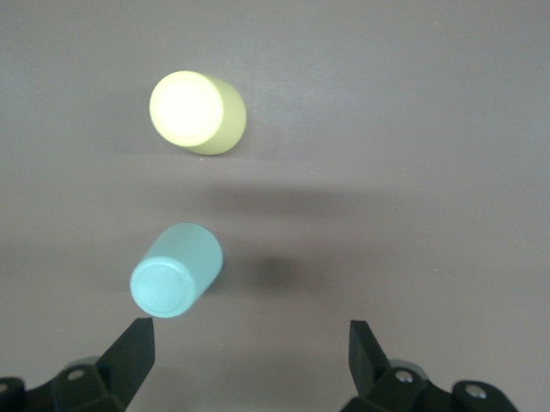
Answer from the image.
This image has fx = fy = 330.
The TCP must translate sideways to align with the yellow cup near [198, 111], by 5 cm left.
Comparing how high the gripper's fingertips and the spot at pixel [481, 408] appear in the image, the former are higher.
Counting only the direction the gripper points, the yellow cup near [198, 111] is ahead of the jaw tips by 10 cm.
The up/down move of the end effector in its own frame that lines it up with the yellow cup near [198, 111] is 12 cm up.
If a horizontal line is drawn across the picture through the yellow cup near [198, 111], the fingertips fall below it.
